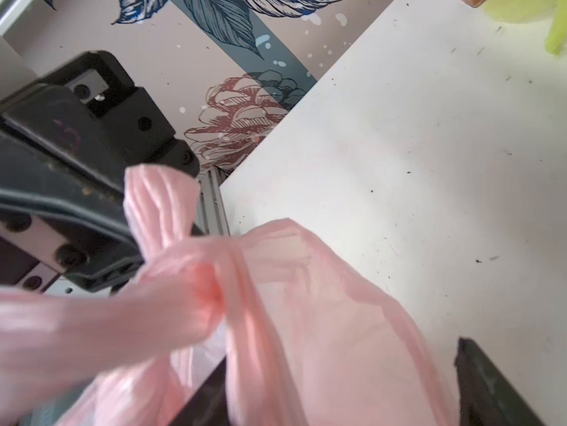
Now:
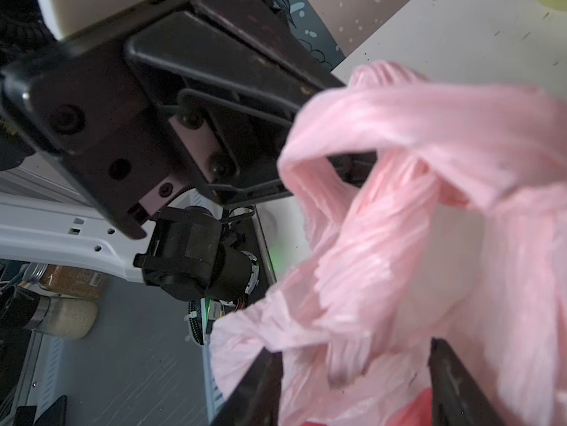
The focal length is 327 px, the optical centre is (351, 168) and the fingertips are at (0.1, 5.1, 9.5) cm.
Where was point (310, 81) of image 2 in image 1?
[97, 179]
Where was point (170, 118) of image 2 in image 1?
out of view
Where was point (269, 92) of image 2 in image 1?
[52, 197]
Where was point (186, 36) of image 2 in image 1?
out of view
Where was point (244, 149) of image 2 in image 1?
[87, 238]
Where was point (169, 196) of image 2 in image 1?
[39, 288]
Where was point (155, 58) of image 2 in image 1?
out of view
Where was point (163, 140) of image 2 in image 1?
[5, 242]
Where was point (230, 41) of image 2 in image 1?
[27, 150]
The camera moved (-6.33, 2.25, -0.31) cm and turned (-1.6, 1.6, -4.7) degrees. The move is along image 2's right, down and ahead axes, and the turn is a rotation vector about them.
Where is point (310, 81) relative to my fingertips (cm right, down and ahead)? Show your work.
Same point in image 1: (97, 179)
Lens distortion: small
Without the rotation = (97, 179) rotated by (1.6, -1.6, 4.7) degrees = (82, 148)
Parallax in x = 82 - 310 = -228 px
Pixels from centre = 82 - 351 = -269 px
Depth = (focal length * move right - pixels from centre * move ahead) / parallax = (327 * (-6.33) - (-269) * (-0.31)) / (-228) = (-2069.91 - 83.39) / (-228) = -2153.3 / (-228) = 9.4 cm
Right of the camera: about -1.2 cm
Down from the camera: about -2.3 cm
From the fingertips = (right, down, depth) - fingertips = (-1.2, -2.3, 9.4) - (0.1, 5.1, 9.5) = (-1.3, -7.4, -0.1) cm
Between the fingers? no
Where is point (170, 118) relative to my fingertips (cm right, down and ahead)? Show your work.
Same point in image 1: out of view, so can't triangulate
Depth by eye: about 10.4 cm
Right of the camera = (x - centre x) * depth / focal length = (170 - 351) * 10.4 / 327 = -5.8 cm
Down from the camera = (y - centre y) * depth / focal length = (118 - 168) * 10.4 / 327 = -1.6 cm
From the fingertips = (right, down, depth) - fingertips = (-5.8, -1.6, 10.4) - (0.1, 5.1, 9.5) = (-5.9, -6.7, 0.9) cm
Between the fingers? no
